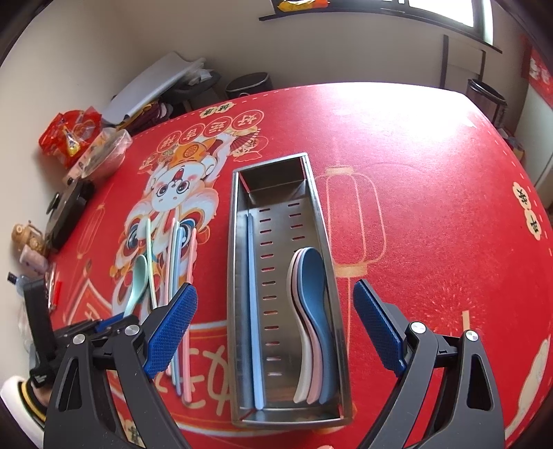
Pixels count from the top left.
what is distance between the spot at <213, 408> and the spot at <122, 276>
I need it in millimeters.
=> approximately 247mm
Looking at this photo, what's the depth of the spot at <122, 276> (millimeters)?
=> approximately 281mm
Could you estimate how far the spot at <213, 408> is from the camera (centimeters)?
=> approximately 15.9cm
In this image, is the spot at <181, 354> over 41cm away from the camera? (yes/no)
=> no
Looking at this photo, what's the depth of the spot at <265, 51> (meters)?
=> approximately 0.852m
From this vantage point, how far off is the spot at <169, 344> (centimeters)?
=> approximately 7.9cm
